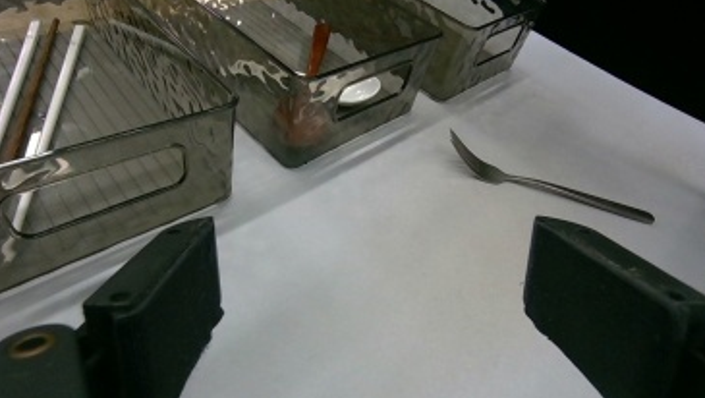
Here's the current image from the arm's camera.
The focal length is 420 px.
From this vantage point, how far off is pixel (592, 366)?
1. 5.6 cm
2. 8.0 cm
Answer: 2
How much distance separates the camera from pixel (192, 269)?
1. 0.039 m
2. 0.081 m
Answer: 2
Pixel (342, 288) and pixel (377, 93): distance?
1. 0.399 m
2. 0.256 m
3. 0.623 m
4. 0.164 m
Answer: 4
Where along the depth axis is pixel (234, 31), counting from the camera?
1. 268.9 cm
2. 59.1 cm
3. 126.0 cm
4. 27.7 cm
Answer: 4
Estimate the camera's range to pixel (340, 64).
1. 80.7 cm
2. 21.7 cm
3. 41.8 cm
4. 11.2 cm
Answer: 3
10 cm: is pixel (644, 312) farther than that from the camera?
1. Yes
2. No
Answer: 2
